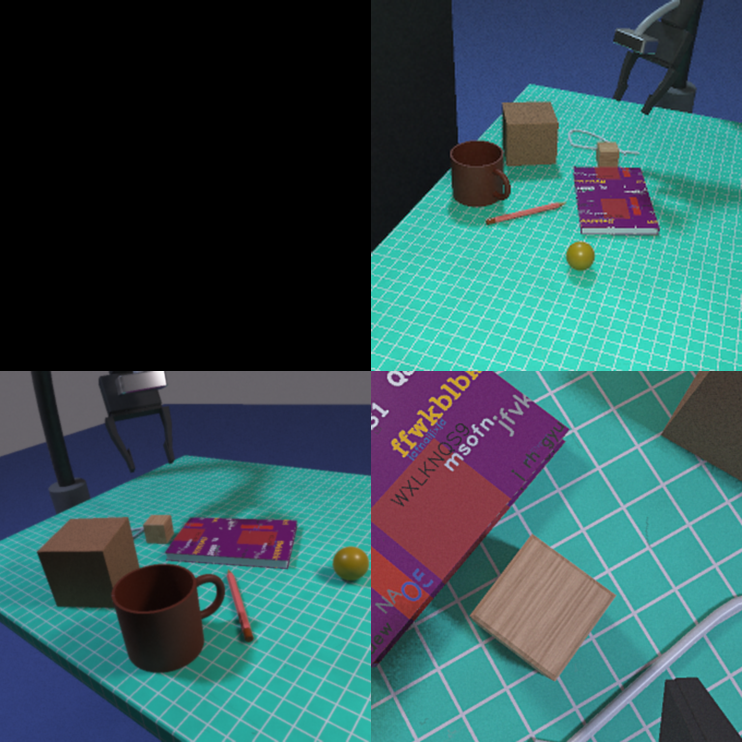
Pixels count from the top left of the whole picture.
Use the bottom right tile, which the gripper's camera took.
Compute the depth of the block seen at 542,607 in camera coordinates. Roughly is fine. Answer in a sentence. The block seen at 542,607 sits about 8 inches away.
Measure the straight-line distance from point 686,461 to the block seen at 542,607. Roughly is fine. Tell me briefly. Just about 4 inches.
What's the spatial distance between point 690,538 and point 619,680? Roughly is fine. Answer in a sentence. My estimate is 3 inches.
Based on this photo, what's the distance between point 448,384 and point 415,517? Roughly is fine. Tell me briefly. Roughly 2 inches.
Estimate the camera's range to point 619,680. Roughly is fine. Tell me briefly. Around 9 inches.
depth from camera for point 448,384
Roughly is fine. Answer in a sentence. Its depth is about 9 inches.
